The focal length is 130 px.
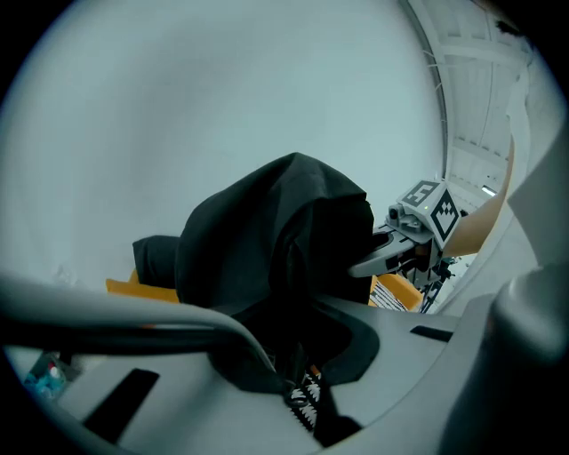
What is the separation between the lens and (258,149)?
0.373 metres

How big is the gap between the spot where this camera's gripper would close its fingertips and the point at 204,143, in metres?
0.405

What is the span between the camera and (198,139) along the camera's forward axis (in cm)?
28.4

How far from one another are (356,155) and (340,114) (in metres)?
0.219

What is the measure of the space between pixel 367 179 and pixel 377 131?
26.9 centimetres

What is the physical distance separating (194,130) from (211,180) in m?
0.149

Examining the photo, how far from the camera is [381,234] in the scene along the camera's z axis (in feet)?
0.634

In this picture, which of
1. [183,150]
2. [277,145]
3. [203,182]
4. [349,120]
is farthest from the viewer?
[349,120]

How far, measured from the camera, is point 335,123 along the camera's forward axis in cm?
43.1

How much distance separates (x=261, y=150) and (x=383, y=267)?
422mm

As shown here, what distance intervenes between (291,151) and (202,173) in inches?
11.44

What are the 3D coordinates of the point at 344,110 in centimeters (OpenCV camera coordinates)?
(23.8, -46.7, 41.3)

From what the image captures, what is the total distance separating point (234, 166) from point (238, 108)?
0.546ft

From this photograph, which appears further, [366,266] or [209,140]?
[209,140]

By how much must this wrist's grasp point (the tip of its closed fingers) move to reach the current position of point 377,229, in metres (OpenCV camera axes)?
(0.153, -0.048, 0.098)

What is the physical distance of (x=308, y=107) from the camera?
358mm

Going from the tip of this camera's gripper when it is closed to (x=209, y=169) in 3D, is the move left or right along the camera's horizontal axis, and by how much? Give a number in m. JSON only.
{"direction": "left", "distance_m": 0.225}

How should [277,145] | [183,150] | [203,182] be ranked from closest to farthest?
[183,150] → [203,182] → [277,145]

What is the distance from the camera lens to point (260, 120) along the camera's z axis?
328 millimetres

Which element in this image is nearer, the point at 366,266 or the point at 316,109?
the point at 366,266

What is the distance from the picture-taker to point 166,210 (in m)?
0.327

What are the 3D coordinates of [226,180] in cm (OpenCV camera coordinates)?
(-17.9, -14.0, 37.8)

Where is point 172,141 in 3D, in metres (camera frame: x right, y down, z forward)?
(-0.294, -0.221, 0.252)

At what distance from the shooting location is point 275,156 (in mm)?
408

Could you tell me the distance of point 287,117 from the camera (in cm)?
35.5

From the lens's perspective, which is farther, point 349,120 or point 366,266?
point 349,120
